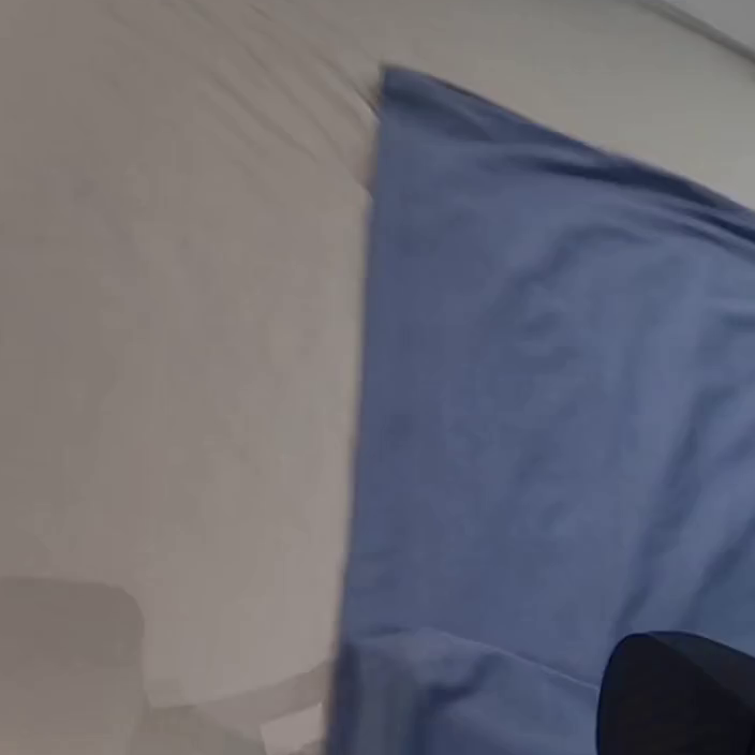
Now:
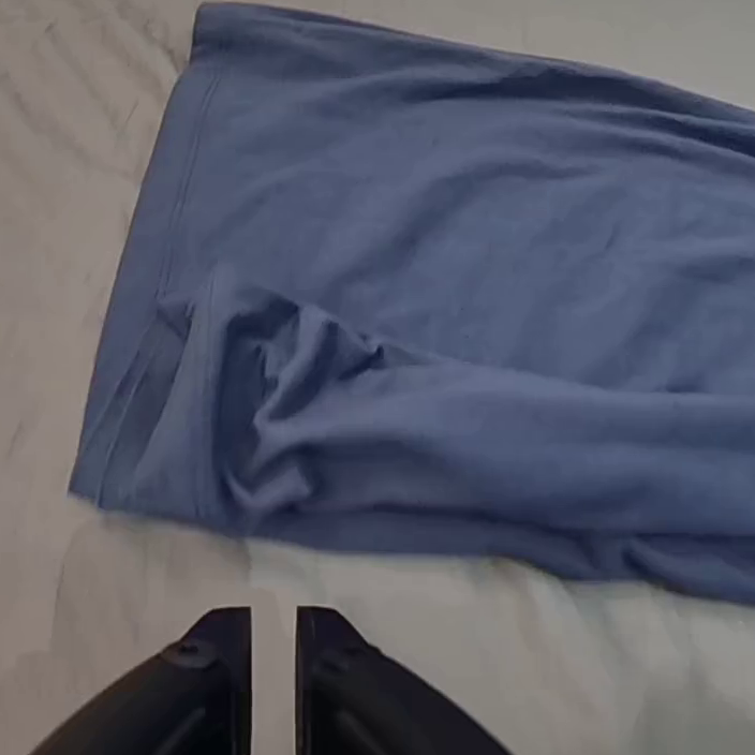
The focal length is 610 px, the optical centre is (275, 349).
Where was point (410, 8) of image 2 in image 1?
[530, 99]
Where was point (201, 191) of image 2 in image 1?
[412, 206]
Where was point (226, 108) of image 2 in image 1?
[418, 155]
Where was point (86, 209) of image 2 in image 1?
[329, 200]
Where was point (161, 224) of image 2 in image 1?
[389, 223]
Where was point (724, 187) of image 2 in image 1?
[754, 272]
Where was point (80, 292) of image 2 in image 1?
[339, 258]
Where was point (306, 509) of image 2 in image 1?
moved
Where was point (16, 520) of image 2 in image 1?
[314, 407]
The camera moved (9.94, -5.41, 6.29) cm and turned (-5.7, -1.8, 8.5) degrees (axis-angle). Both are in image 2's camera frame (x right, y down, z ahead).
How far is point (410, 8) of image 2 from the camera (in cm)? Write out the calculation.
Match in image 1: (530, 99)
Lens distortion: too large to triangulate
Estimated depth: about 35.7 cm
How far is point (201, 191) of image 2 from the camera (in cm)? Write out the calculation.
Match in image 1: (412, 206)
Lens distortion: small
Corrected for the turn = (412, 206) rotated by (5.7, 1.8, -8.5) degrees = (409, 118)
Shift in x = 409 - 201 = 208 px
Pixels from centre = 409 - 275 = 134 px
Depth = (focal length * move right - pixels from centre * move ahead) / shift = (610 * 9.94 - 134 * 6.29) / 208 = (6063.4 - 842.86) / 208 = 5220.54 / 208 = 25.1 cm
